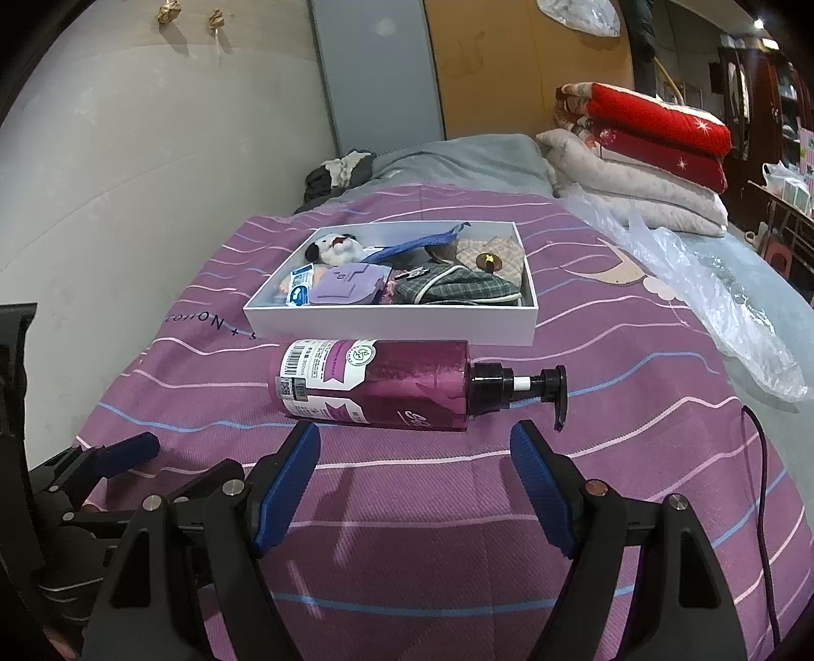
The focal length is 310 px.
The location of the purple pump bottle at (362, 382): how do I move the plaid cloth bag at (445, 283) there, using the camera's left/right, up/down and forward/back? Answer: 55 mm left / 69 mm down / 60 mm back
So if the white box at (482, 324) were to go to where the plaid cloth bag at (445, 283) is, what's that move in the camera's left/right, up/down and forward/back? Answer: 28 mm left / 33 mm up / 4 mm forward
